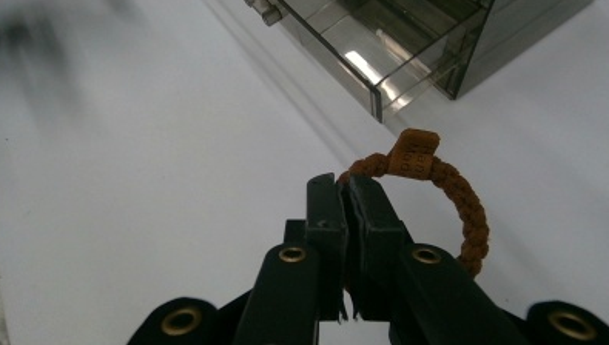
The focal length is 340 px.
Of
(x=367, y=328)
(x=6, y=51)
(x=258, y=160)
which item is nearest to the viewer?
(x=367, y=328)

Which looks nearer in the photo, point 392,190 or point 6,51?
point 392,190

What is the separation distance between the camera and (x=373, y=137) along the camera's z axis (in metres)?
0.22

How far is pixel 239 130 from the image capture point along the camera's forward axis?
24.6 cm

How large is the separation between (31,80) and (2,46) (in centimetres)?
6.9

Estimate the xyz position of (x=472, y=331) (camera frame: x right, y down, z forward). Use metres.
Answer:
(0.025, 0.024, 0.050)

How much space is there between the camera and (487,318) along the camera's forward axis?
0.172 feet

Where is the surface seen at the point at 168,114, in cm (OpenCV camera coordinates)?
(-10.7, -4.6, 26.4)

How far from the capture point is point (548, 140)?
0.664 ft

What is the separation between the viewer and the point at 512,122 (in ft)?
0.69

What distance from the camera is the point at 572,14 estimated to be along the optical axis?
0.756 ft

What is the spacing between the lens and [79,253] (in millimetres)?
230

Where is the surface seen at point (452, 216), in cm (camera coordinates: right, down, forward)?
(8.7, 2.6, 19.5)

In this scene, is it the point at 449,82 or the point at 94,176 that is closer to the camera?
the point at 449,82

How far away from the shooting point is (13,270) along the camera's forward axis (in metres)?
0.23

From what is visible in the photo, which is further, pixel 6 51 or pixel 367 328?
pixel 6 51

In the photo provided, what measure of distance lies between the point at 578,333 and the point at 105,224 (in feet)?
0.85

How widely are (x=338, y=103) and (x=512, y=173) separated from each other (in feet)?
0.39

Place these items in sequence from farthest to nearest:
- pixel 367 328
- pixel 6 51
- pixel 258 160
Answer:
pixel 6 51
pixel 258 160
pixel 367 328

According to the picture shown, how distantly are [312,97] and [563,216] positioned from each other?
17.1 centimetres

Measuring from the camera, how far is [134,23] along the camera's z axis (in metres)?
0.32

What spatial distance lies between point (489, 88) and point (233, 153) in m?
0.18

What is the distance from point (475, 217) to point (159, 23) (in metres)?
0.32
